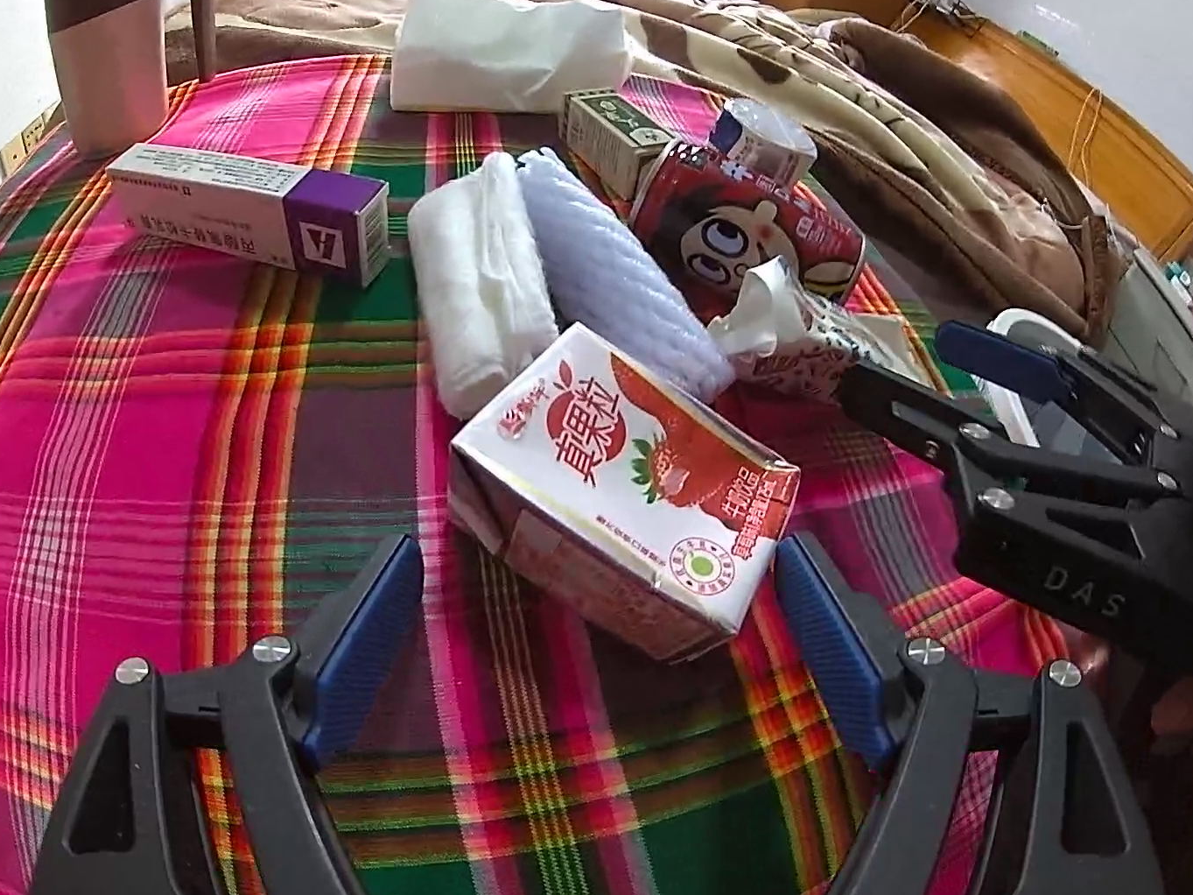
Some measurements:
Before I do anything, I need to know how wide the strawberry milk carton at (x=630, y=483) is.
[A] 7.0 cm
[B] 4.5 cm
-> A
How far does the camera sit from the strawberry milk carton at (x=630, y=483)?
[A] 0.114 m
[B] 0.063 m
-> A
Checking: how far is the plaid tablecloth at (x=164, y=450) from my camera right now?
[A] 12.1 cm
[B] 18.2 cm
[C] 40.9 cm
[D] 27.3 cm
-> A
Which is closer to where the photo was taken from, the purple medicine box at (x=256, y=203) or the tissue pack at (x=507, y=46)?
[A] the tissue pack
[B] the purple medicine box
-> B
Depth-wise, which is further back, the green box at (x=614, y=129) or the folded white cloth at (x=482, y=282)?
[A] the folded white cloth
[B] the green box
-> B
